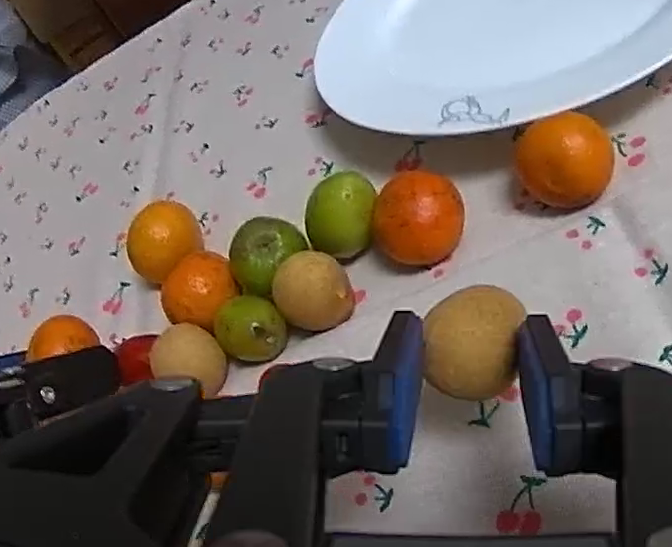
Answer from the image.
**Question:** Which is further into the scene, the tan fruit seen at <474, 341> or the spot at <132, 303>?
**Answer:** spot at <132, 303>

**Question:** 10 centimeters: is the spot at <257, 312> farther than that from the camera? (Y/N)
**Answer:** Y

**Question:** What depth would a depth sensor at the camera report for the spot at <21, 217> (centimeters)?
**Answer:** 44.5

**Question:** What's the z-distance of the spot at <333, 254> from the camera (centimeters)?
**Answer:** 26.2

